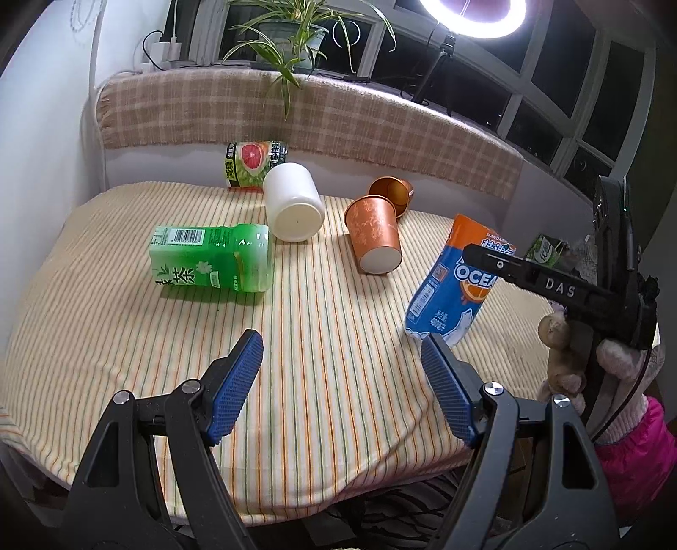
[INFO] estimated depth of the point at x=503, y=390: 7 centimetres
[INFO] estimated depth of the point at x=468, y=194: 54 centimetres
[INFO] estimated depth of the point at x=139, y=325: 19 centimetres
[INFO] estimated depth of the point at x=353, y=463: 16 centimetres
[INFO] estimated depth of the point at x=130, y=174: 36 centimetres
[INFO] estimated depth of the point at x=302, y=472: 14 centimetres
